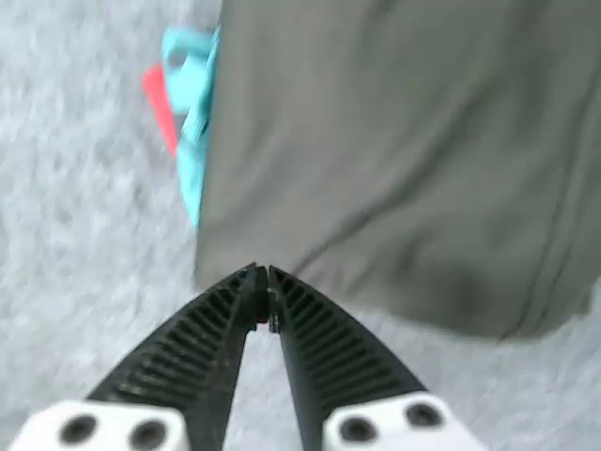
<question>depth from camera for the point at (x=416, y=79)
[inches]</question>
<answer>8.2 inches</answer>
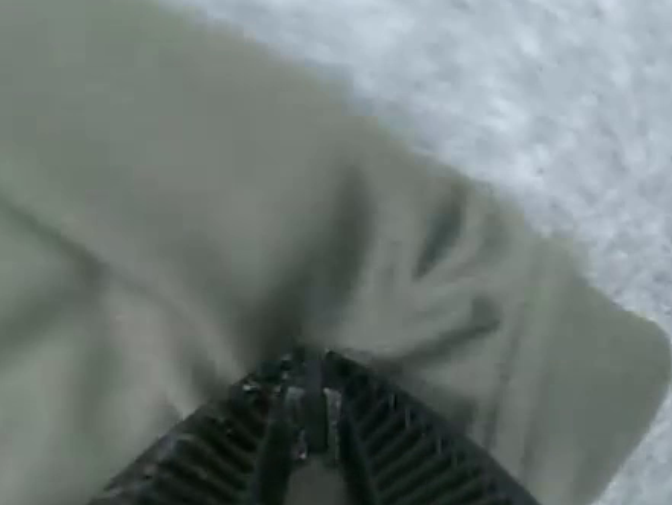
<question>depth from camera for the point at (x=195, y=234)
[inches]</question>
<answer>4.6 inches</answer>
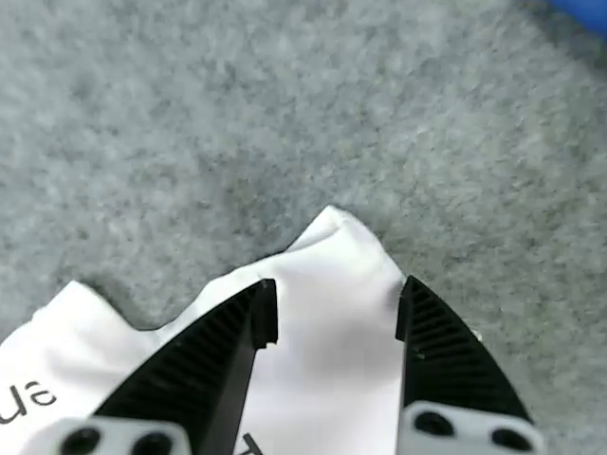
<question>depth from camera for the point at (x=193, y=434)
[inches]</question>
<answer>3.0 inches</answer>
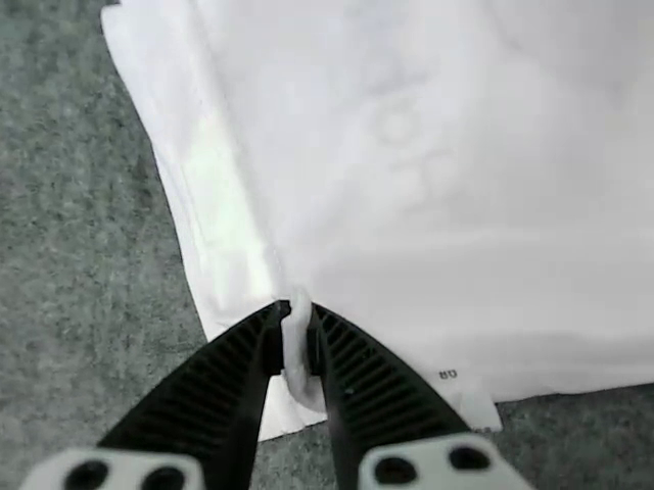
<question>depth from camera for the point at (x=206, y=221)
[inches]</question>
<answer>5.5 inches</answer>
